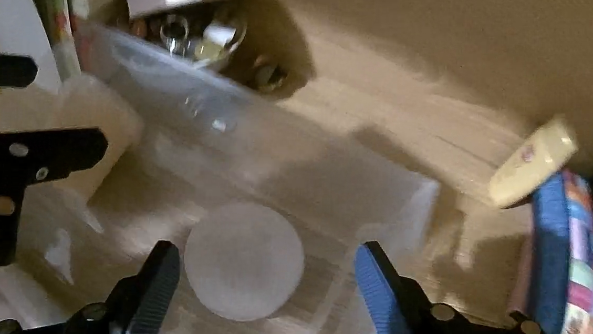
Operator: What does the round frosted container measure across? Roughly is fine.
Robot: It's about 66 millimeters across.
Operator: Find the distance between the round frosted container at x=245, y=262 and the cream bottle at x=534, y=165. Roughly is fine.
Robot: Estimated: 236 millimeters.
